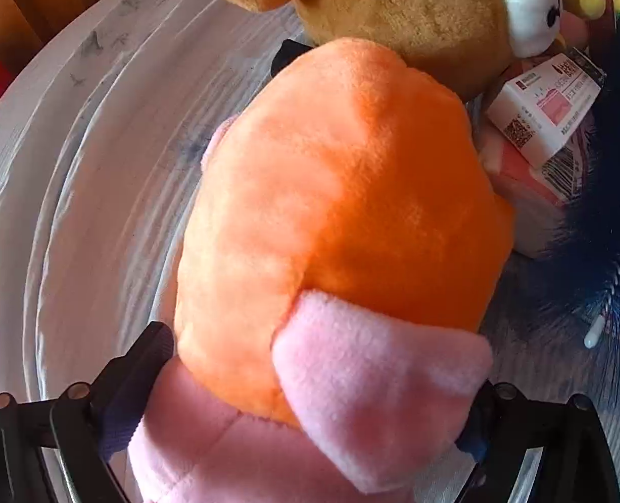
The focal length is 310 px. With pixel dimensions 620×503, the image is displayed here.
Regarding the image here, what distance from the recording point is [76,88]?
0.575 feet

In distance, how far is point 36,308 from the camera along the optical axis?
0.119 m

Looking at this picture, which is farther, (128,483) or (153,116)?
(153,116)

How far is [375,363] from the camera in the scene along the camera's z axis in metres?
0.056

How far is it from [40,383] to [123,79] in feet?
0.675

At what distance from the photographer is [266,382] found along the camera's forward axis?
0.065m

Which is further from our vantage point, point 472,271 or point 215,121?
point 215,121

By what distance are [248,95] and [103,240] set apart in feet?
0.367

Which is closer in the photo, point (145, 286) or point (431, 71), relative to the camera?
point (431, 71)

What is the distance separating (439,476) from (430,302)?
86mm

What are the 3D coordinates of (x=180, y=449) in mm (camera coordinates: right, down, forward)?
(-33, 53, 64)

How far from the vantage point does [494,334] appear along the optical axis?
4.36 inches

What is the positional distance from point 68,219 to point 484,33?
0.211 meters

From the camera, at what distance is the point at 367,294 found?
6.3 centimetres

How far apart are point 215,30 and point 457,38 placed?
7.44 inches

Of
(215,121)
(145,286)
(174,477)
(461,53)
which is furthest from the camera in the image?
(215,121)

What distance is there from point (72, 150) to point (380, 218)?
0.198 m

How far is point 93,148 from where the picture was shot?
0.146 metres

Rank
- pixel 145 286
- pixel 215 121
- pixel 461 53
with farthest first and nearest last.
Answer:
1. pixel 215 121
2. pixel 145 286
3. pixel 461 53

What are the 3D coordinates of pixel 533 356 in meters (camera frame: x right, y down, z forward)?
(0.099, 0.047, 0.105)

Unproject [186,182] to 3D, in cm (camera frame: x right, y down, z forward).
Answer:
(-6.0, -3.4, 14.0)

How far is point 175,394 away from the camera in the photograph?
0.246 ft

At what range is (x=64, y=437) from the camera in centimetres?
4.4
